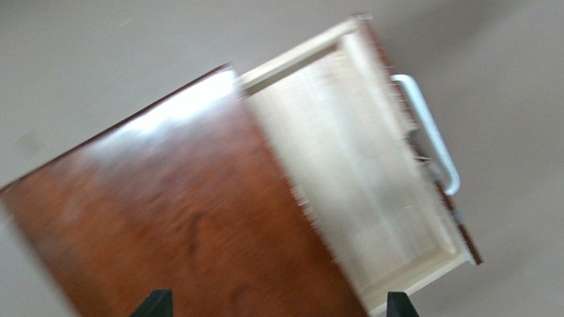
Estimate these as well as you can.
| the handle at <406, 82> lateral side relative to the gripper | Right. |
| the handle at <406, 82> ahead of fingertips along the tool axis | 27 centimeters. |
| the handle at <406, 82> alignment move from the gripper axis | 13 centimeters right and 13 centimeters up. |
